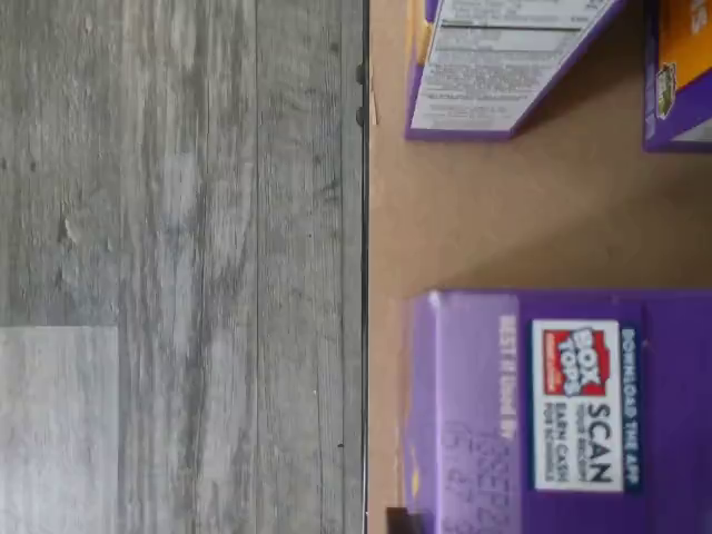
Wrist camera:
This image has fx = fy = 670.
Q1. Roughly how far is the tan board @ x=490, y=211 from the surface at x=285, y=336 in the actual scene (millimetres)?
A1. About 137 millimetres apart.

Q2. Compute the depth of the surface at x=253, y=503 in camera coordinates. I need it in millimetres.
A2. Roughly 368 millimetres from the viewpoint.

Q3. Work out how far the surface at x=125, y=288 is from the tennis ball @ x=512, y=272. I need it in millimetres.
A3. I can't spot any tennis ball.

